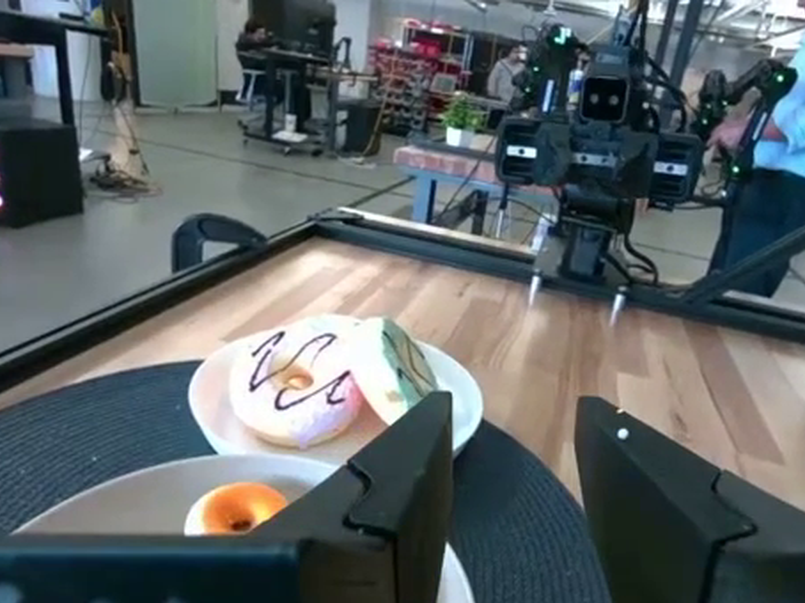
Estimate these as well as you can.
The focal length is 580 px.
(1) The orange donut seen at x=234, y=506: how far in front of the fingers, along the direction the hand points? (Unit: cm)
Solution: 13.5 cm or so.
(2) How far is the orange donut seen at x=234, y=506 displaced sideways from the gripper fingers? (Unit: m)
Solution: I'd say 0.127 m to the left.
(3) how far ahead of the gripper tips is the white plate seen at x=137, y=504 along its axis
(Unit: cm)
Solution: 13.1 cm from the fingertips.
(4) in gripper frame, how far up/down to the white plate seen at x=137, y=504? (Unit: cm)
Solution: Go 11.9 cm down.
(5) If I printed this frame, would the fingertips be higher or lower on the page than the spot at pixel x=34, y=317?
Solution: In the frame, the fingertips appear lower than the spot at pixel x=34, y=317.
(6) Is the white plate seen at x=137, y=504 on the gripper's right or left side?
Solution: Left.
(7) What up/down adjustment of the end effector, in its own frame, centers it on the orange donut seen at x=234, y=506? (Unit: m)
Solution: You'd move 0.122 m down.
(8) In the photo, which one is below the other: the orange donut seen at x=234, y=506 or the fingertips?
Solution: The orange donut seen at x=234, y=506 appears below the fingertips in the photo.
